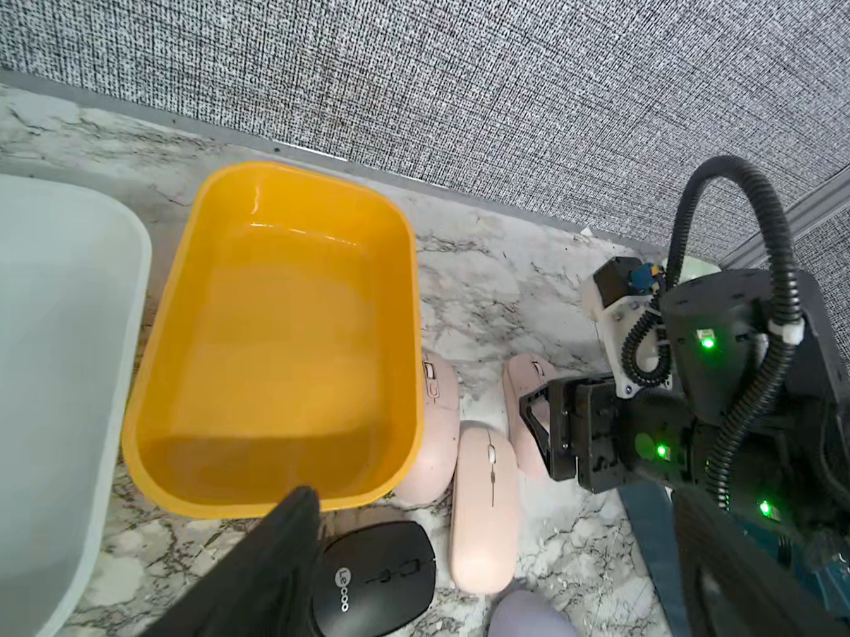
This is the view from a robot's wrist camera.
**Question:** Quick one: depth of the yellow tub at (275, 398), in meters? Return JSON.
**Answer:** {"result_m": 0.308}

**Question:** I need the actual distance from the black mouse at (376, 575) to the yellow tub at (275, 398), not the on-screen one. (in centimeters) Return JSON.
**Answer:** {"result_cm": 13.2}

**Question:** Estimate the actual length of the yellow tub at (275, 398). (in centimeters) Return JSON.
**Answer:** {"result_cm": 23.9}

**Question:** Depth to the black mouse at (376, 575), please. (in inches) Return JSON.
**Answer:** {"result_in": 10.2}

